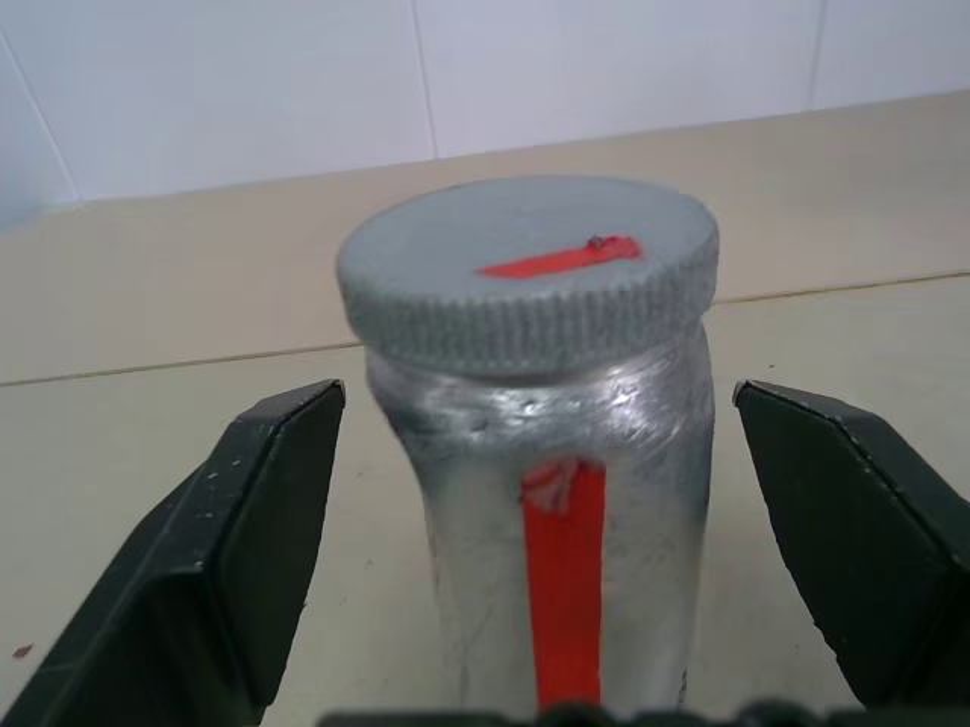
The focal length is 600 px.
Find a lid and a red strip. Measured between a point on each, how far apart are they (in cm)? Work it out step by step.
Lid: pixel (432, 299), depth ≈ 6.0 cm
Red strip: pixel (597, 250), depth ≈ 6.1 cm
Offset across the image ≈ 1.7 cm
Depth offset = 6.1 − 6.0 = 0.1 cm
Distance = √(offset across the image² + depth offset²) = √(1.7² + 0.1²) = 1.7 cm
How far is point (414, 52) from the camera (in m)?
0.583
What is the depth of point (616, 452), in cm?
6.8
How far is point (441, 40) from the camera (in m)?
0.577
